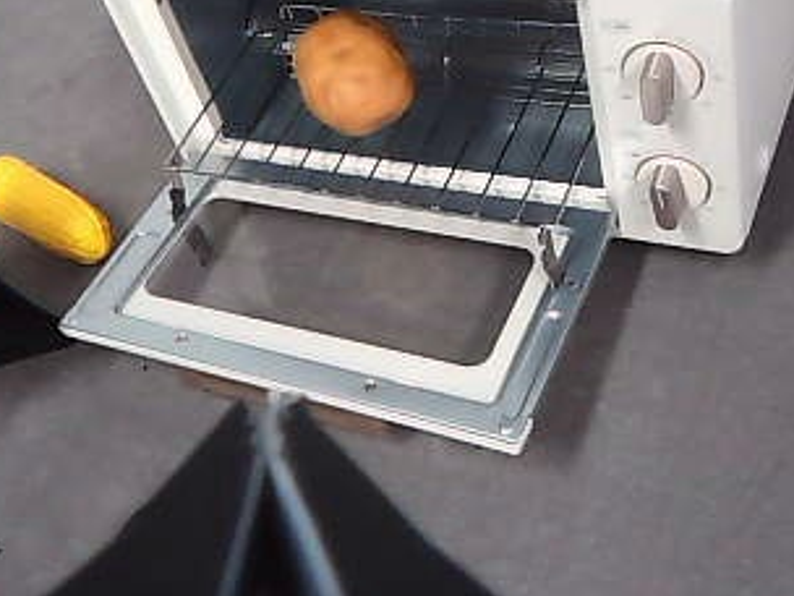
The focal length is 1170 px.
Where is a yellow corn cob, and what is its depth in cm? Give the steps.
Location: (14, 192)
Opposite edges: (28, 237), (59, 183)
Apparent size = sqrt((59 - 28)^2 + (237 - 183)^2) = 62 px
Physical size: about 4.3 cm
Distance = focal length * physical size / apparent size = 1170 * 4.3 / 62 = 81.1 cm
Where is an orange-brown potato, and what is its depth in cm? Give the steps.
Location: (351, 66)
Opposite edges: (317, 21), (386, 124)
Apparent size = sqrt((386 - 317)^2 + (124 - 21)^2) = 124 px
Physical size: about 7.0 cm
Distance = focal length * physical size / apparent size = 1170 * 7.0 / 124 = 66.0 cm
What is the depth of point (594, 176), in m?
0.666
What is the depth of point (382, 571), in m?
0.091
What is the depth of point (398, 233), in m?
0.742
